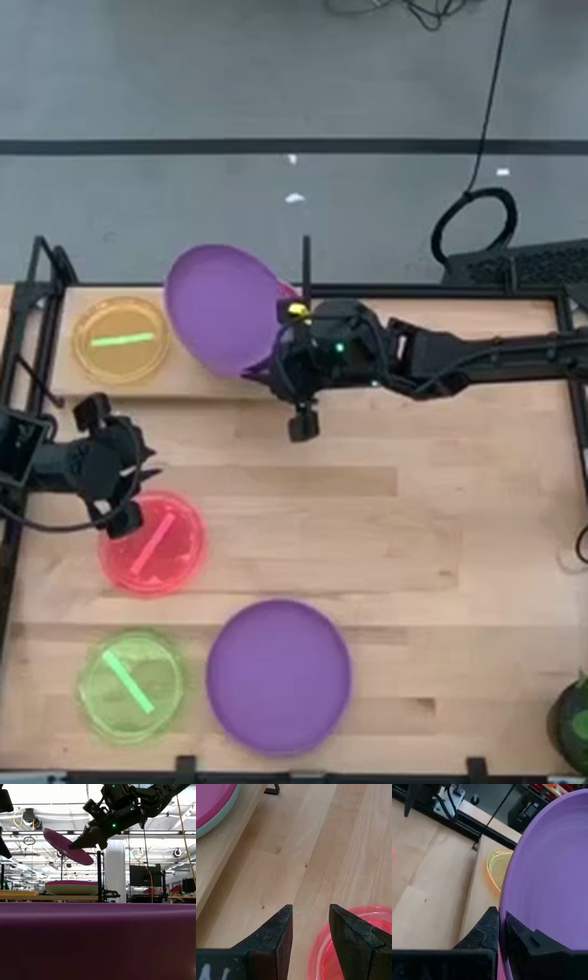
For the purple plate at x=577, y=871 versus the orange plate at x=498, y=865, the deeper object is the orange plate.
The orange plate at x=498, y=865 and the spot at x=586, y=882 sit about 22 cm from each other.
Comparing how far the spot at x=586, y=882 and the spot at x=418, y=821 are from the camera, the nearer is the spot at x=586, y=882.
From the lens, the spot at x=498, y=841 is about 50 cm away.
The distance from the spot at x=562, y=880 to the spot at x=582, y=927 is 4 cm.
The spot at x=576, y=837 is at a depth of 15 cm.
